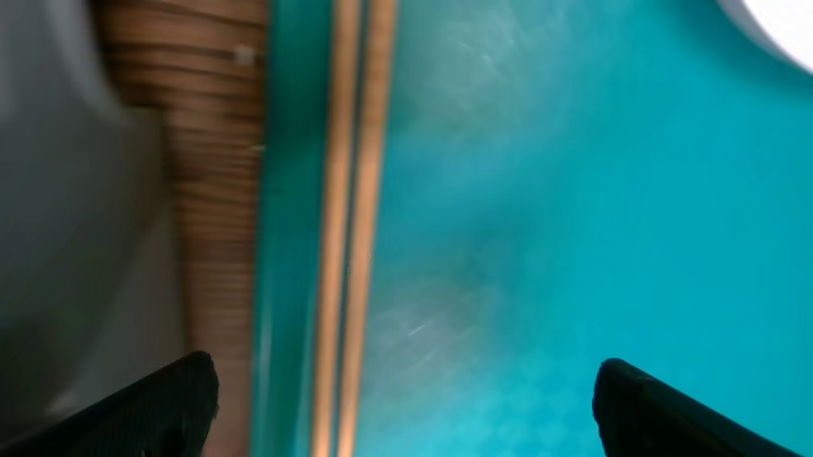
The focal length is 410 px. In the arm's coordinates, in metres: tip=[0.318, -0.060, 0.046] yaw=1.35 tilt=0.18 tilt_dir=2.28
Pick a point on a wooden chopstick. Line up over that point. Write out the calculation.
Wooden chopstick: at (365, 160)
Where the gripper would land: (388, 275)
Error right in the picture ≈ -0.008 m
Error up in the picture ≈ 0.041 m
Picture right, in the arm's axes = (cos(yaw), sin(yaw)) = (cos(1.35), sin(1.35)) = (0.219, 0.976)
Picture up, in the arm's axes = (-sin(yaw), cos(yaw)) = (-0.976, 0.219)
Move = error right * picture right + error up * picture up = -0.008 * (0.219, 0.976) + 0.041 * (-0.976, 0.219) = (-0.042, 0.001) m
Goal = tip + move = (0.318, -0.060) + (-0.042, 0.001) = (0.276, -0.059) m
Distance to move = sqrt((-0.042)^2 + 0.001^2) = 0.042 m
Lined up already (within 0.02 m)? 0.042 >= 0.02, so no
